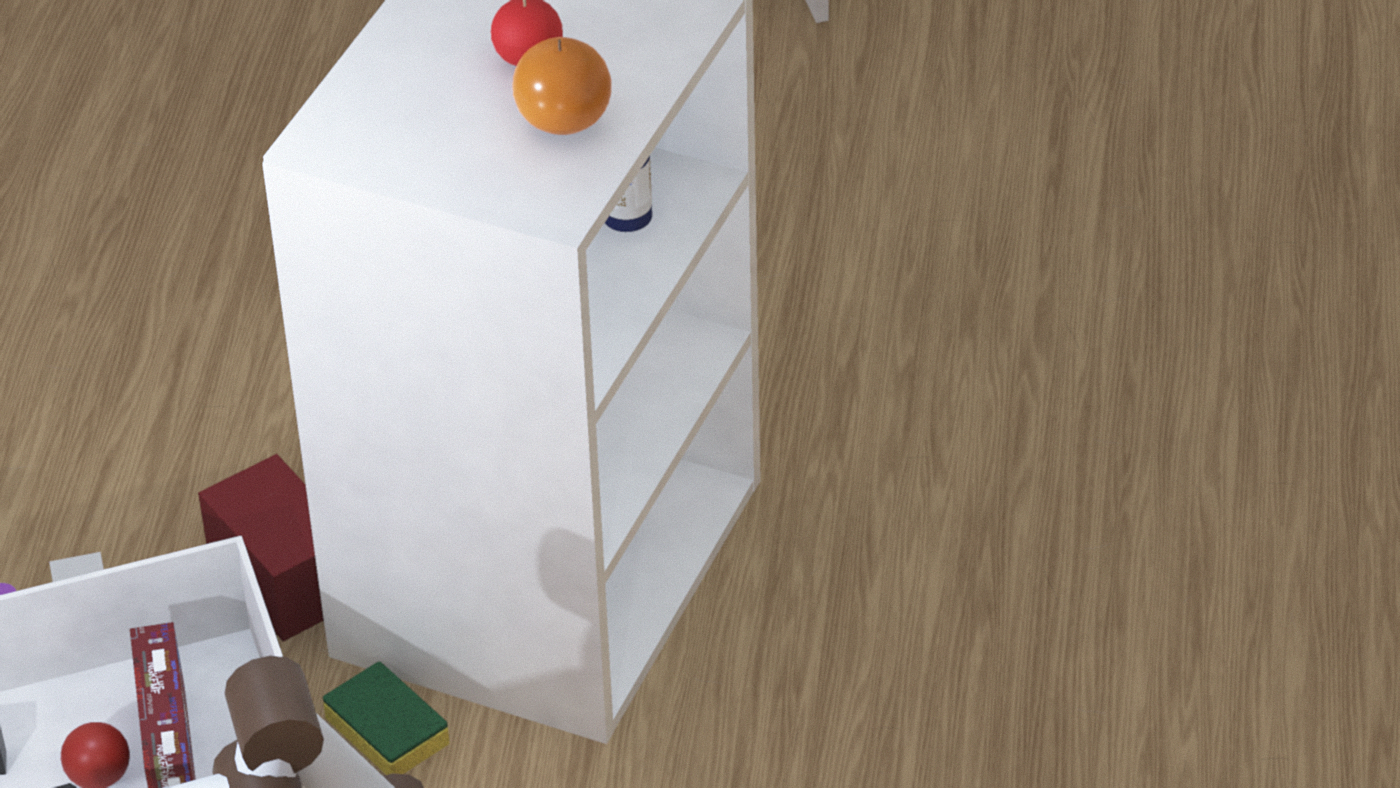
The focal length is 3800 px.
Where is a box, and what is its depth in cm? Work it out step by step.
Location: (270, 539)
Endpoints: (236, 474), (312, 626)
Apparent size = √((312 - 236)² + (626 - 474)²) = 170 px
Physical size ≈ 16.1 cm
Depth = focal length × physical size / apparent size = 3800 × 16.1 / 170 = 359.9 cm
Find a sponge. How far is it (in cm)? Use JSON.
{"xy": [386, 720], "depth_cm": 342.5}
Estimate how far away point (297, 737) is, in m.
3.05
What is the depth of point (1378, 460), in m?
3.68
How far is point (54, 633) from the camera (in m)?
3.47
